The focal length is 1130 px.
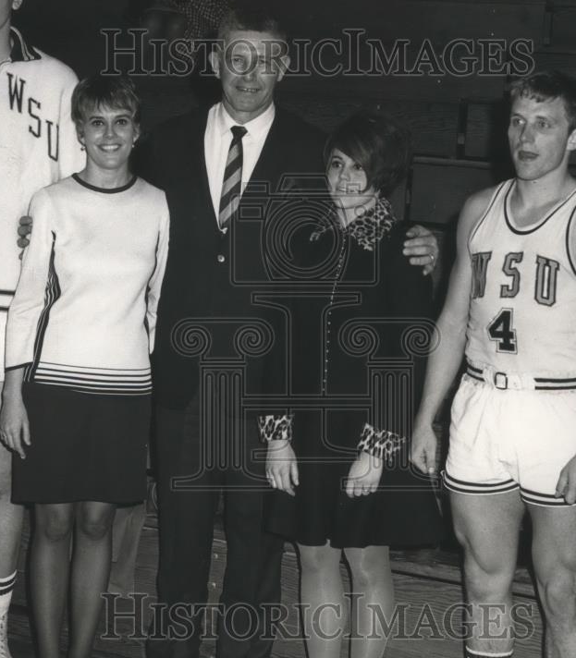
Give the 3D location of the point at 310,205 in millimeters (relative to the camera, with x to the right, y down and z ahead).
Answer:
(52, -289, 2650)

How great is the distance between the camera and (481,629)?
269cm

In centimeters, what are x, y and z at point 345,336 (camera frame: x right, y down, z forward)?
(13, 2, 259)

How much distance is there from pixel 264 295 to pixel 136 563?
968mm

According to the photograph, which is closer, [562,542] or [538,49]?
[562,542]

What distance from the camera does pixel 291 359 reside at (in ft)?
8.75

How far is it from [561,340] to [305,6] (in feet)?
4.79

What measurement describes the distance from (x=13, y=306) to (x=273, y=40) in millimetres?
881

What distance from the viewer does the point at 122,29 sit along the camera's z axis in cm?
332

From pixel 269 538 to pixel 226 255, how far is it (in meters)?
0.72

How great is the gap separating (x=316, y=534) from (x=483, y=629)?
46 cm

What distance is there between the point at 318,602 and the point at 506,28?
1711 mm

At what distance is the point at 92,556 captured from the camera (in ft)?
9.11

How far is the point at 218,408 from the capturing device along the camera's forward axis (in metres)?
2.76

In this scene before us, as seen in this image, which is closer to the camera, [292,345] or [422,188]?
[292,345]

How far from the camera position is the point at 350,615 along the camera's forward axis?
9.40 feet

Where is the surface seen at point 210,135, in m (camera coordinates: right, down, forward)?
(-0.19, -0.47, 2.75)

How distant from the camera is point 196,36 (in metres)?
3.01

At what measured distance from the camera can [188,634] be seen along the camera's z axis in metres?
2.88

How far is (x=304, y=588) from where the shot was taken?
274 cm
